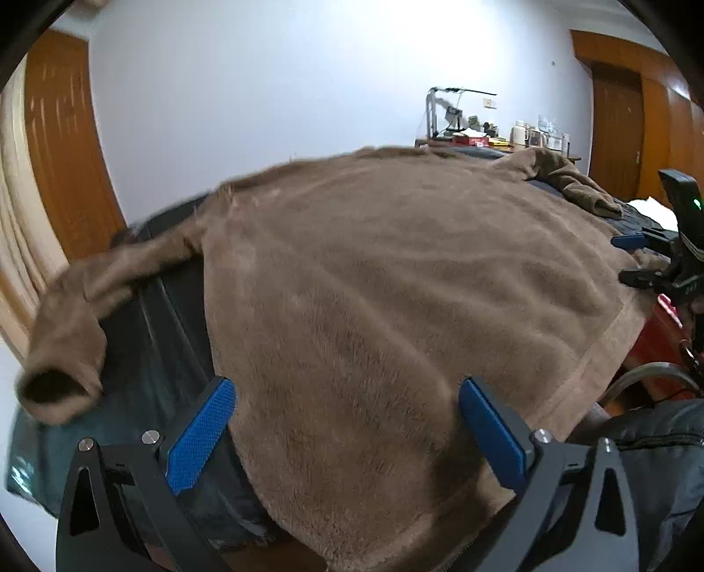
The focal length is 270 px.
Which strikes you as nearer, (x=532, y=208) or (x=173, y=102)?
(x=532, y=208)

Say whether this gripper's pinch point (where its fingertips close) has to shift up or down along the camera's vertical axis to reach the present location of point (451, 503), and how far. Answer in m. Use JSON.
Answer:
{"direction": "down", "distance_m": 0.048}

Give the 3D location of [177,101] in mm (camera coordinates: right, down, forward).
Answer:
(-1023, -1144, 1021)

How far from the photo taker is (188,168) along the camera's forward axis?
1313mm

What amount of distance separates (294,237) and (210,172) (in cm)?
157.5

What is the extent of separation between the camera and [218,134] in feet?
4.207

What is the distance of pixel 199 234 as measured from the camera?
285 millimetres

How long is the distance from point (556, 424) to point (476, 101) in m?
2.653

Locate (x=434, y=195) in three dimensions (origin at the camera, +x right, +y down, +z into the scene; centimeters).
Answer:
(11.1, -13.1, 32.4)

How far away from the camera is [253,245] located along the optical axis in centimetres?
25.1

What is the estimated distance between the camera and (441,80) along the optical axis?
60.99 inches

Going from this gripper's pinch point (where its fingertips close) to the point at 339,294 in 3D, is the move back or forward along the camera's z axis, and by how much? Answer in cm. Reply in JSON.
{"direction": "forward", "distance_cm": 5.0}

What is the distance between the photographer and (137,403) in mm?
127

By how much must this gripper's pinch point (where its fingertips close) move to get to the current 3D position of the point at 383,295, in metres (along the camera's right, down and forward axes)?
(0.022, -0.035, 0.046)

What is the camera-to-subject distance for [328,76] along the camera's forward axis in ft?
4.346

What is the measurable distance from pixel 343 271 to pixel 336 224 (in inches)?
3.67

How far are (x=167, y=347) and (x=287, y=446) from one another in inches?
5.19

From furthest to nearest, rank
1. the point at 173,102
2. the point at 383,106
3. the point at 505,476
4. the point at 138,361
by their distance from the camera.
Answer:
the point at 383,106, the point at 173,102, the point at 138,361, the point at 505,476

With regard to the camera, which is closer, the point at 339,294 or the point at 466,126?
the point at 339,294

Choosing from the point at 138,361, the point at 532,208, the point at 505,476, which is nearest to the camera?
the point at 505,476

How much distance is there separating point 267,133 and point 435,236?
5.387 feet

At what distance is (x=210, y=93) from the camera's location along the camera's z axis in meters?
1.097

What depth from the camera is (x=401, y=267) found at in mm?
203

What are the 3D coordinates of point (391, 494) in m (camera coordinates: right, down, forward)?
(0.016, 0.078, 0.083)

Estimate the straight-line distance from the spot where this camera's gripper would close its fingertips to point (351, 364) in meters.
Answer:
0.003

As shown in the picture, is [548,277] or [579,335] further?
[548,277]

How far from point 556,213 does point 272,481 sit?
1.308 ft
